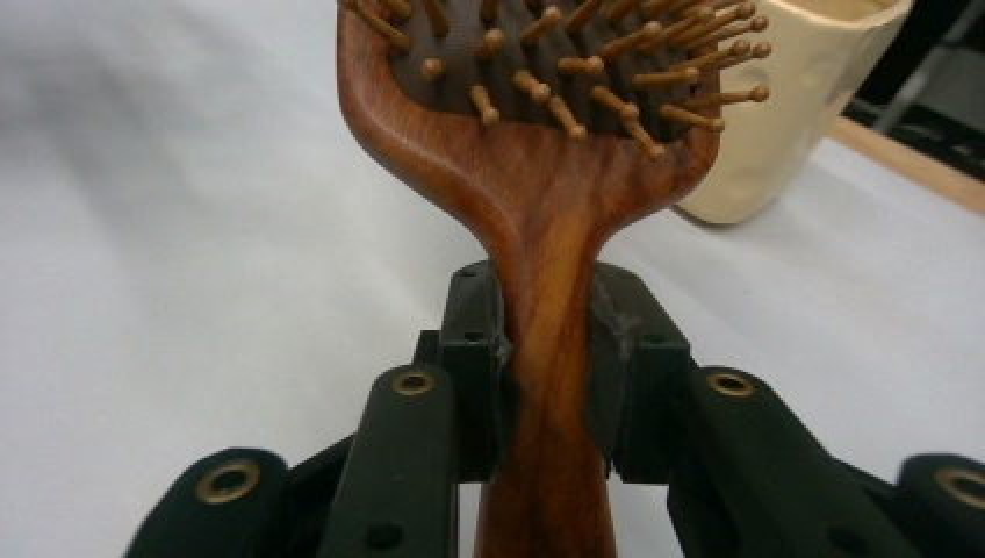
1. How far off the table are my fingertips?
84mm
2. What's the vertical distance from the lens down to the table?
172mm
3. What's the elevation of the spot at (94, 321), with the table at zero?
0mm
